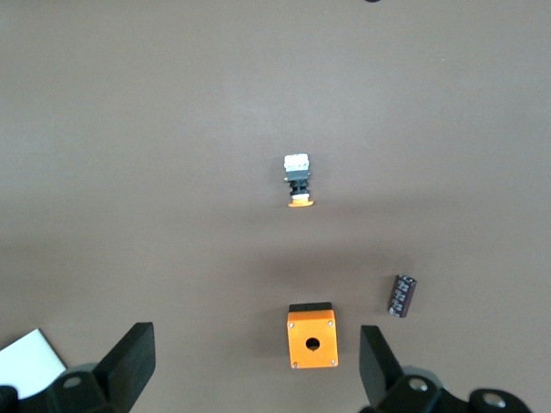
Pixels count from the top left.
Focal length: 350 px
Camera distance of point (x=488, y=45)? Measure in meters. Depth: 0.504 m.
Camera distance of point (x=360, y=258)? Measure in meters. Depth: 0.569 m.
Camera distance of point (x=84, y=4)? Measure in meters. Depth: 0.545 m.
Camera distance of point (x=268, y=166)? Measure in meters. Depth: 0.560 m.
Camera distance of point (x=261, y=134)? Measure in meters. Depth: 0.552 m.
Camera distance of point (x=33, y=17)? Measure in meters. Depth: 0.555 m.
